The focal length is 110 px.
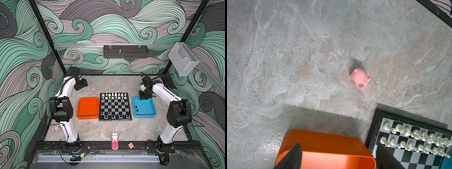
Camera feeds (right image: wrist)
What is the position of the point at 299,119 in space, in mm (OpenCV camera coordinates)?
(-82, 68, 228)

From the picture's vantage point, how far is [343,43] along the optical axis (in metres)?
0.237

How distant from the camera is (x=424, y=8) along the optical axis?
28.8 cm

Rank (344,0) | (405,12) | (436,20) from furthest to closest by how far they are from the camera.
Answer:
(436,20)
(405,12)
(344,0)

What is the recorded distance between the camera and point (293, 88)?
219 mm

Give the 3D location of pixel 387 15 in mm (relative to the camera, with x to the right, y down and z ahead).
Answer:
(112, -150, 260)

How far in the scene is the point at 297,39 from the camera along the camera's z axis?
21.2 cm

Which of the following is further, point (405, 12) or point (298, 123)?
point (405, 12)

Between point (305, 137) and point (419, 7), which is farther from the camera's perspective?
point (419, 7)

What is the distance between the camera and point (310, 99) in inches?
9.06

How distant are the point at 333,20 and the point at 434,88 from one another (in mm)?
334

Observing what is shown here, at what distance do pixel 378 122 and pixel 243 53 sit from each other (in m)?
0.300

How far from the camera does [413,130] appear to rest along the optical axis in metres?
0.296

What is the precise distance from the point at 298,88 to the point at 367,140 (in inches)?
7.94

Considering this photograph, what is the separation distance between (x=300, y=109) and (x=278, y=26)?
0.497ft

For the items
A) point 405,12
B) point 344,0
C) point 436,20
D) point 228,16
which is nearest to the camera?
point 228,16

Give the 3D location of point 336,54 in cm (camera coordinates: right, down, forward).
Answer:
(-0.6, -5.8, 23.6)

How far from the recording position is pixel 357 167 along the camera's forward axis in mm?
272

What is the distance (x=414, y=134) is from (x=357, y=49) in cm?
25.2

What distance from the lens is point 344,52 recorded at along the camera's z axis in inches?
9.47

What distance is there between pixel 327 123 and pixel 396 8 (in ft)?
0.979

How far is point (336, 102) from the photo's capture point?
0.247m

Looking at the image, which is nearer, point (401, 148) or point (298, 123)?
point (298, 123)
